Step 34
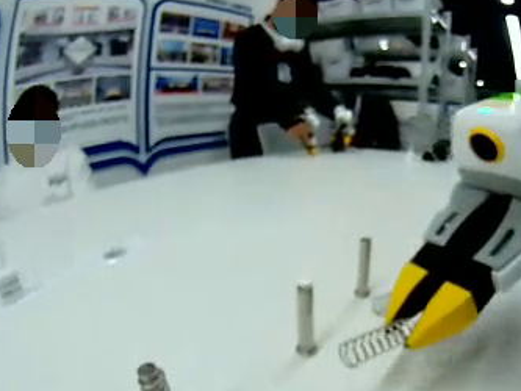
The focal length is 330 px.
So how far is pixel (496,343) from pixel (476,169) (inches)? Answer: 5.8 inches.
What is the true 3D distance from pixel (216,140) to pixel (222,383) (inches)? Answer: 102.2 inches.
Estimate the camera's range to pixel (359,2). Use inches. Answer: 95.4 inches.
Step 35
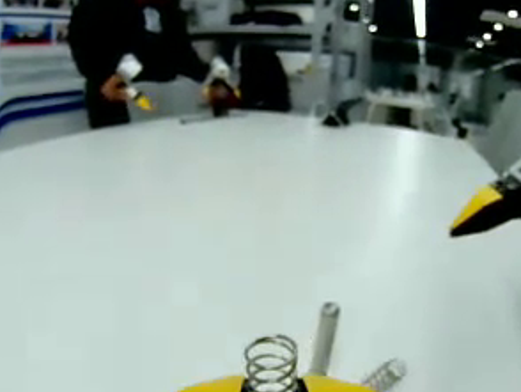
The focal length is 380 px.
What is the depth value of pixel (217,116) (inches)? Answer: 59.0 inches.
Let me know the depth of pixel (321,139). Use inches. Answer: 44.1 inches.
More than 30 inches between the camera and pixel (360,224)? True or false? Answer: False.
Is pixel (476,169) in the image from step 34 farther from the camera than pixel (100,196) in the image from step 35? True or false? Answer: False.
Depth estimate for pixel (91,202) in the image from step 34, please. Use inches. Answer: 32.1 inches.
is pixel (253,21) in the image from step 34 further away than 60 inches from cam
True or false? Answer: True.
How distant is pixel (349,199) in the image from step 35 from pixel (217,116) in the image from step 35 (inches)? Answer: 40.5 inches.
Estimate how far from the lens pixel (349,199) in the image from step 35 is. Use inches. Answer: 22.8 inches.
